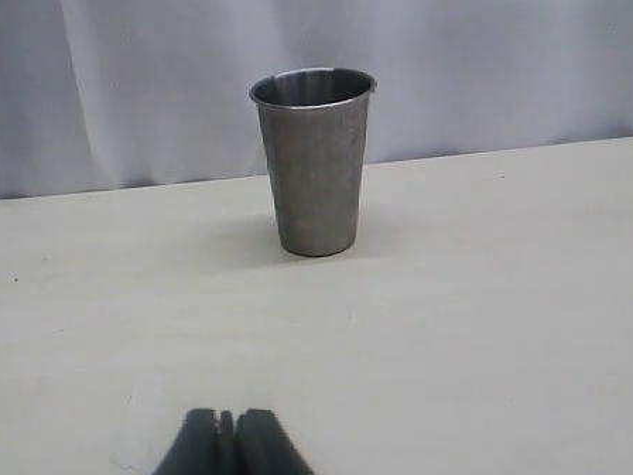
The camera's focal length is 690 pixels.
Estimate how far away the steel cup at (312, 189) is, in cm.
53.2
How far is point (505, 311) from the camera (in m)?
0.452
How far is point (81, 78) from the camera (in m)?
0.635
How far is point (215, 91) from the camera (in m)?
0.643
